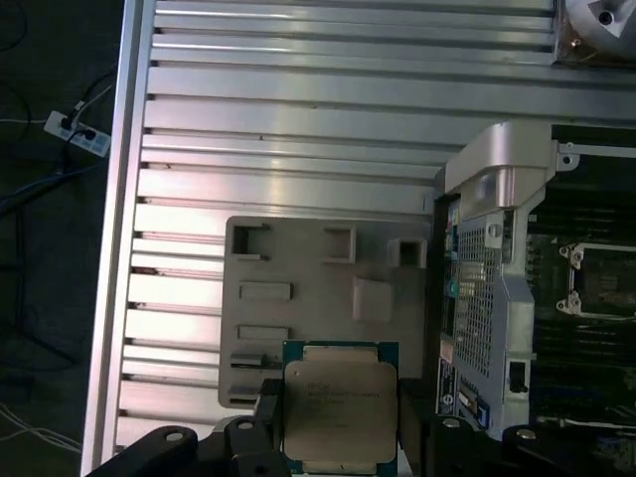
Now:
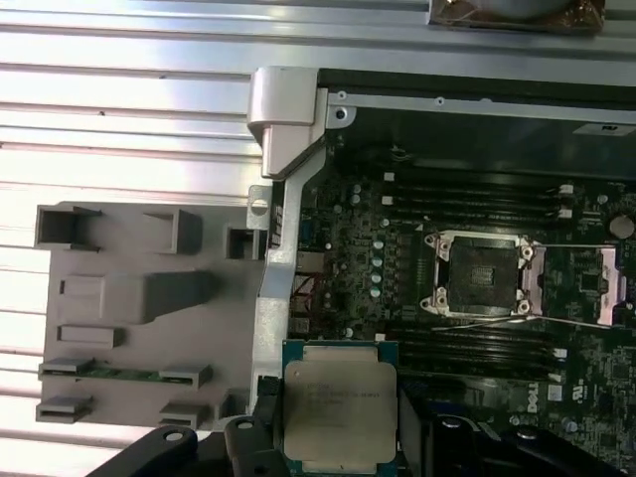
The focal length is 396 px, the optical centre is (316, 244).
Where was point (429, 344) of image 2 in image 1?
[564, 339]
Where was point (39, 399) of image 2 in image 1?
[217, 390]
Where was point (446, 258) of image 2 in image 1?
[578, 267]
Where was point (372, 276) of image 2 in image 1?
hidden
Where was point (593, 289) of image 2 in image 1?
out of view
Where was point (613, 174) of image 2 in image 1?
out of view
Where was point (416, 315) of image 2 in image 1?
[553, 315]
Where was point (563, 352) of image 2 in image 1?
out of view
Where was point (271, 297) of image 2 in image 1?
[520, 301]
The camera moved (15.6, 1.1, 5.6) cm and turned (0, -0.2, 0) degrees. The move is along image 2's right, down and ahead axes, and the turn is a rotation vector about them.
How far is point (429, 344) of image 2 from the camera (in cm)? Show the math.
Same point in image 1: (564, 339)
Lens distortion: small
Without the rotation = (564, 339) rotated by (0, 0.2, 0) degrees = (566, 339)
Disparity in x = 566 - 429 = 137 px
Pixels from centre = 566 - 316 = 250 px
Depth = (focal length * move right - pixels from centre * move ahead) / disparity = (396 * 15.6 - 250 * 5.6) / 137 = (6177.6 - 1400) / 137 = 4777.6 / 137 = 34.9 cm
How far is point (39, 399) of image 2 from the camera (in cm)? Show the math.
Same point in image 1: (217, 390)
Lens distortion: small
Without the rotation = (217, 390) rotated by (0, 0.2, 0) degrees = (218, 390)
Disparity in x = 218 - 39 = 179 px
Pixels from centre = 218 - 316 = -98 px
Depth = (focal length * move right - pixels from centre * move ahead) / disparity = (396 * 15.6 - (-98) * 5.6) / 179 = (6177.6 - (-548.8)) / 179 = 6726.4 / 179 = 37.6 cm
